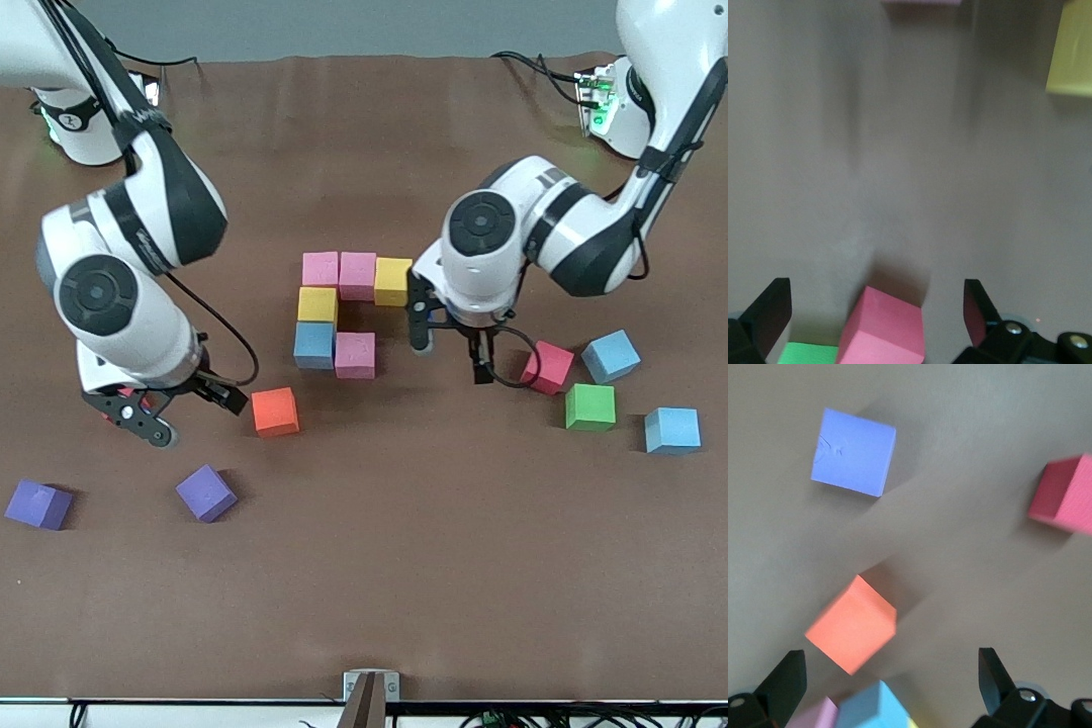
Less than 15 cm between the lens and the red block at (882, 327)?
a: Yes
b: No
b
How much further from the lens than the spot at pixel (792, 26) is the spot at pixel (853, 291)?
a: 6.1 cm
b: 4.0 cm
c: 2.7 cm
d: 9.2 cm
a
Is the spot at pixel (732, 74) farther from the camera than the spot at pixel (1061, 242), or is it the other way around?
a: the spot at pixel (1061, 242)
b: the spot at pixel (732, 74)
a
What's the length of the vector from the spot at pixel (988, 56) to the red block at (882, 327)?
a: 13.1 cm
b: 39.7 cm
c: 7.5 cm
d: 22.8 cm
d
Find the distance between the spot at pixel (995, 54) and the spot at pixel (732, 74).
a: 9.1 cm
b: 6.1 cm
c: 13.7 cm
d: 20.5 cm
d
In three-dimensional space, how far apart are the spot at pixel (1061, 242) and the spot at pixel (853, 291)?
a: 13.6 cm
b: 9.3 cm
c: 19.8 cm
c
